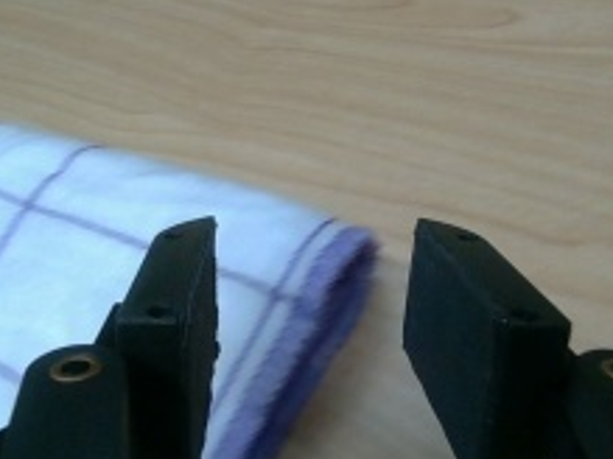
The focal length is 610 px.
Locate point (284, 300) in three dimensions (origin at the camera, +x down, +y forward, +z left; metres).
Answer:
(0.016, 0.138, 0.005)

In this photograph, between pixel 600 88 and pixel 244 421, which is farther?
pixel 600 88

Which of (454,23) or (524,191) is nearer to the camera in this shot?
(524,191)

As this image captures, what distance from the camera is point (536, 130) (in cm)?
19.6

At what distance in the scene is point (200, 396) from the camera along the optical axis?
81 millimetres

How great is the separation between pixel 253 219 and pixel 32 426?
0.100m

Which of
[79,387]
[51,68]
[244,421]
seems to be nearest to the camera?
[79,387]

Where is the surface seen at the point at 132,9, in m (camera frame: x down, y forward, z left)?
(-0.106, 0.289, 0.084)

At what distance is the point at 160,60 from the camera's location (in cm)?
25.6

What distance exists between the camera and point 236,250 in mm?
150

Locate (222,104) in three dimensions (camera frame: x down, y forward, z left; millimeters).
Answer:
(-47, 230, 32)

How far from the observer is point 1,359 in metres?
0.153

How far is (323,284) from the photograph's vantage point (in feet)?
0.452

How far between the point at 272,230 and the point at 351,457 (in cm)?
5.6

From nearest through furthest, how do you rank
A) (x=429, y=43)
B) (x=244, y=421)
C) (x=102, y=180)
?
(x=244, y=421) < (x=102, y=180) < (x=429, y=43)

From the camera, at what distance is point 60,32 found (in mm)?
289

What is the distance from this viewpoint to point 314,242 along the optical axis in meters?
0.145

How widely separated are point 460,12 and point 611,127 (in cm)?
8.0

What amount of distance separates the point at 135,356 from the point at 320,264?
0.239 feet

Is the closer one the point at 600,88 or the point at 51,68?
the point at 600,88

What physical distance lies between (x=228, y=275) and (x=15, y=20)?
238 millimetres

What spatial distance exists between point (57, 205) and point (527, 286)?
0.456 feet

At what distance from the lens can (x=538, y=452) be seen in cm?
7.9
